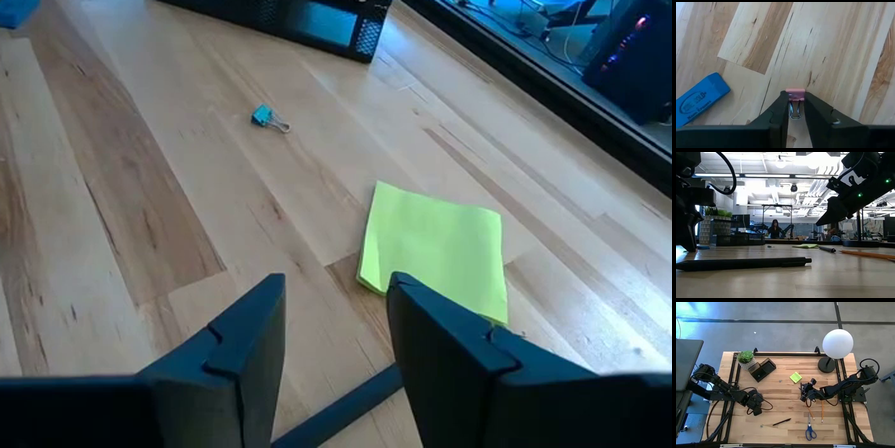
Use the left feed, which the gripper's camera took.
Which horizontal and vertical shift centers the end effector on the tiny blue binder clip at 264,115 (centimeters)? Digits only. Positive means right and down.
[-3.7, -2.5]
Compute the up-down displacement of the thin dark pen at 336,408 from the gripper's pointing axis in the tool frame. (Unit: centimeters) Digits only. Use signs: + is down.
7.1
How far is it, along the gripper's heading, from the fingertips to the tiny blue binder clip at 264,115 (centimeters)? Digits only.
18.0
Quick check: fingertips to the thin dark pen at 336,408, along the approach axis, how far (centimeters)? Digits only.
3.1
